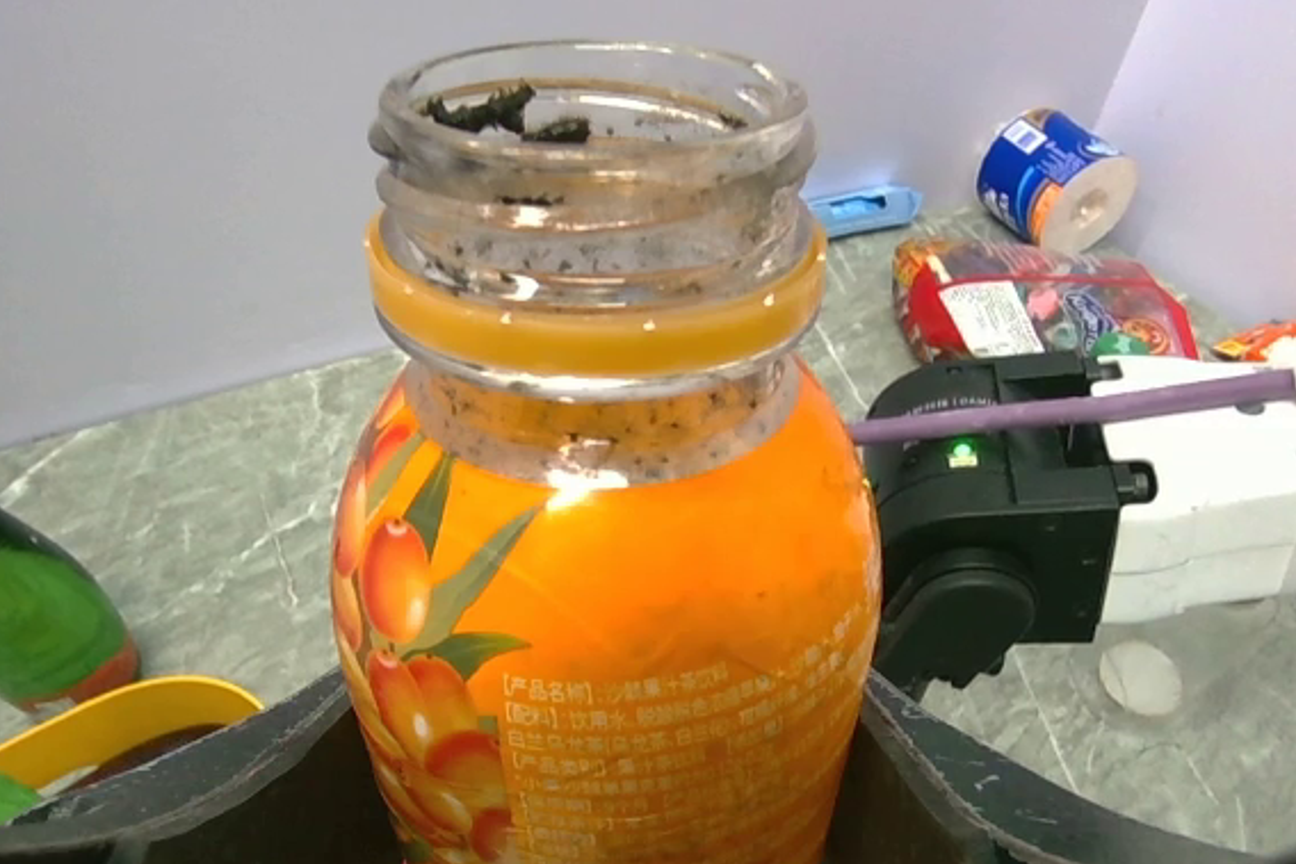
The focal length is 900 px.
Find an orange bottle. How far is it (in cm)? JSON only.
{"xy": [614, 543], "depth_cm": 8.2}
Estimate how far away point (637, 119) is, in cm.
9.0
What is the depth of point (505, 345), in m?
0.07
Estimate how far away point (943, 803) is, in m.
0.09
